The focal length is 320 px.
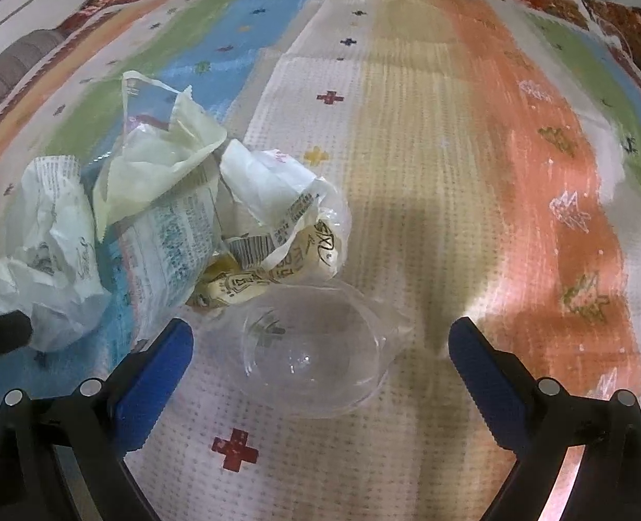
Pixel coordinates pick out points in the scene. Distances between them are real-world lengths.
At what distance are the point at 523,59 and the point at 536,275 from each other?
0.953ft

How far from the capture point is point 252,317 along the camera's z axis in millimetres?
150

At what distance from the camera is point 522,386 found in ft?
0.225

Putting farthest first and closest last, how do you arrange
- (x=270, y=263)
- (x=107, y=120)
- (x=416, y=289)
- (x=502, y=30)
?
1. (x=502, y=30)
2. (x=107, y=120)
3. (x=416, y=289)
4. (x=270, y=263)

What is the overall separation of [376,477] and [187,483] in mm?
83

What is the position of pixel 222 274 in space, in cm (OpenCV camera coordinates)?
(-4.1, 0.6, 13.2)

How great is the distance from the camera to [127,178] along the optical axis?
0.136 meters

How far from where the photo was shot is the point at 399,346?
0.465 ft

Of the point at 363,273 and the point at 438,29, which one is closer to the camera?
the point at 363,273

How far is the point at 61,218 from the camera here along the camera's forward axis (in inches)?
5.21

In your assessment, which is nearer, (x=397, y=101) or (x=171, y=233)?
(x=171, y=233)

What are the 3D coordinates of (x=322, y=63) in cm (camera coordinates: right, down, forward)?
(0.2, -17.5, 24.8)

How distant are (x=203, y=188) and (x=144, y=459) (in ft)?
0.461

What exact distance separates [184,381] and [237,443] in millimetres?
38

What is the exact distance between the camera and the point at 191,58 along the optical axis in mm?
282

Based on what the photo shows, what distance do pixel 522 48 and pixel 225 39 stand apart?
1.276ft

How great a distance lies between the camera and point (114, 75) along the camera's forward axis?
286mm

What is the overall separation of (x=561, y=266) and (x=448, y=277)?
0.274ft

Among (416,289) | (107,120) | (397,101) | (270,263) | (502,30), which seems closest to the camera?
(270,263)

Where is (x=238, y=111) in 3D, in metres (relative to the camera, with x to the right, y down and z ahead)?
(-0.064, -0.114, 0.223)

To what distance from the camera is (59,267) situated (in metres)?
0.122

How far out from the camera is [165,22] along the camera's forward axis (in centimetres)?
36.7
